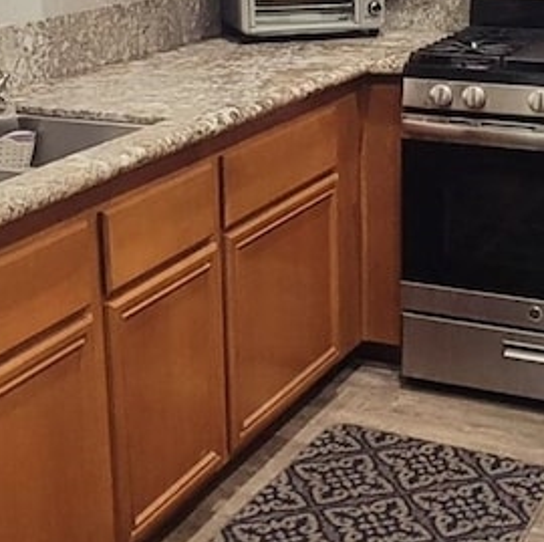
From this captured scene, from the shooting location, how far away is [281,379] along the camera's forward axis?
3.16m

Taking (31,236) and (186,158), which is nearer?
(31,236)

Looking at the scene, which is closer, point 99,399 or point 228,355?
point 99,399

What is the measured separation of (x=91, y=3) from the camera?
10.8ft

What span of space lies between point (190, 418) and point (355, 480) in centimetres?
49

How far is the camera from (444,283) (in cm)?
340

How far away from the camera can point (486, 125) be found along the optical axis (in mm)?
3204

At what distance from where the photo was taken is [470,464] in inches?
121

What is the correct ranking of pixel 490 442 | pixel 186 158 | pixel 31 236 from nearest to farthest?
pixel 31 236 → pixel 186 158 → pixel 490 442

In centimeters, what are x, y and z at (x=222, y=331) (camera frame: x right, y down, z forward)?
(-11, 13, 286)

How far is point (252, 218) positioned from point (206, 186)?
9.9 inches

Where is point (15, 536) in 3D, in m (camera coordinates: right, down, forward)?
(-0.43, 0.45, 2.21)

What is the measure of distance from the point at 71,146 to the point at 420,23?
1.54 meters

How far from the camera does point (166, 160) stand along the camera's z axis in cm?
256

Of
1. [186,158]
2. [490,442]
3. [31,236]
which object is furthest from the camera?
[490,442]

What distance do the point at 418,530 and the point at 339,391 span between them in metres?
0.79

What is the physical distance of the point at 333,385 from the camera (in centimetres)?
358

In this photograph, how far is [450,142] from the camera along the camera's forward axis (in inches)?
129

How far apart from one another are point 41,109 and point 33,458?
879mm

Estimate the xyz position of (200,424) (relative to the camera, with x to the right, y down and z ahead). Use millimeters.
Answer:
(-152, 329, 2798)

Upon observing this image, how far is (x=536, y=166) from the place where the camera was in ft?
10.4

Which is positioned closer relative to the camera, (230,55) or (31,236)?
(31,236)

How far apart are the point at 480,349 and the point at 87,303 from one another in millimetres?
1375
